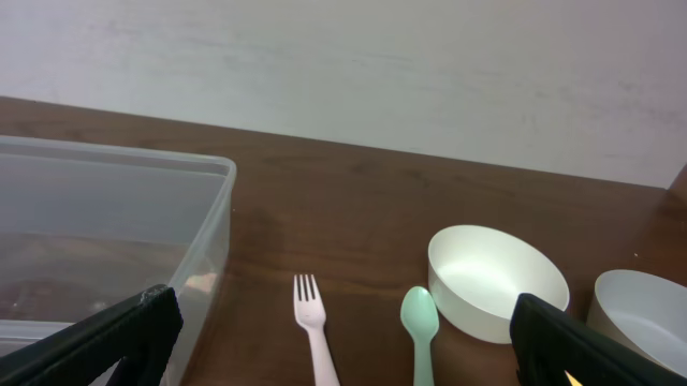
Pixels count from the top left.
Say how far the tool tip is from the teal spoon near (419, 309). Report lengths in centimeters. The teal spoon near (419, 309) is 23.9 centimetres away.
left or right for the fork near (308, 307) Going by the photo, left.
